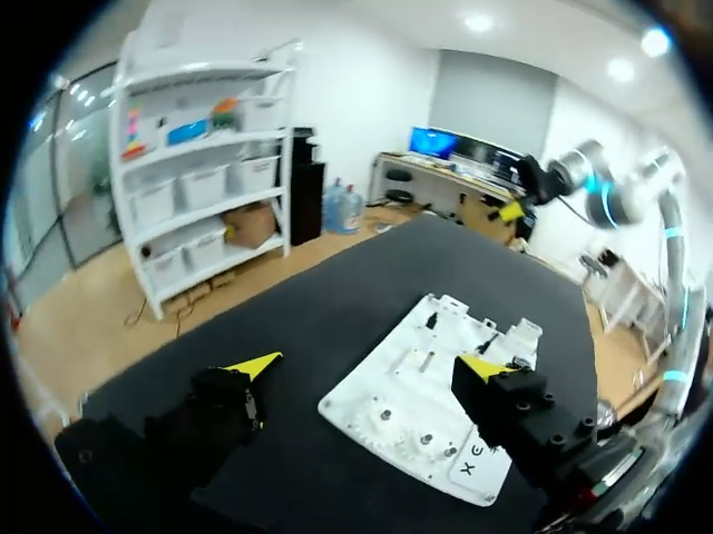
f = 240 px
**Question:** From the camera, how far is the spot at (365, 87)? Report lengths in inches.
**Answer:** around 76.1 inches

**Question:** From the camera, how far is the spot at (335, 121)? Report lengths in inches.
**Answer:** around 77.5 inches

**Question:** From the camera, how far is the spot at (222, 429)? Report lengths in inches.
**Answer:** around 1.9 inches

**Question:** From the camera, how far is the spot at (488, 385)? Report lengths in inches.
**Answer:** around 2.8 inches

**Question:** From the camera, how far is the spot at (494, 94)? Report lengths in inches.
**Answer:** around 82.4 inches

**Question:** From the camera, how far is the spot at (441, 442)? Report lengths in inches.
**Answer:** around 8.2 inches

